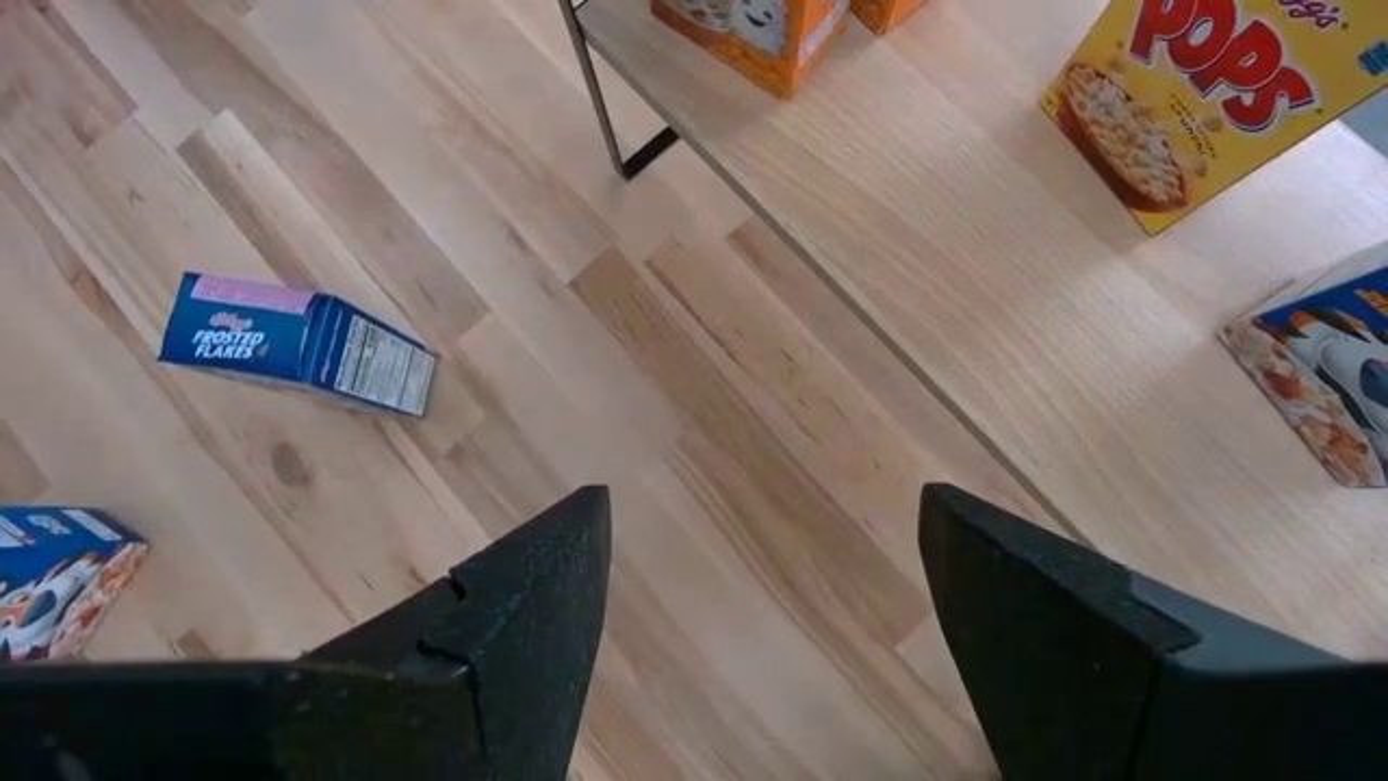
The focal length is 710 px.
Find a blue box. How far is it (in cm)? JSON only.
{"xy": [263, 333], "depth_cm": 30.5}
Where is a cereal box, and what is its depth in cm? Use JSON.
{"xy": [1202, 83], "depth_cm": 21.6}
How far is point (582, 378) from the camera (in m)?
0.426
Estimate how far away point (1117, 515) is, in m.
0.259
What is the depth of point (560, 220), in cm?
44.3
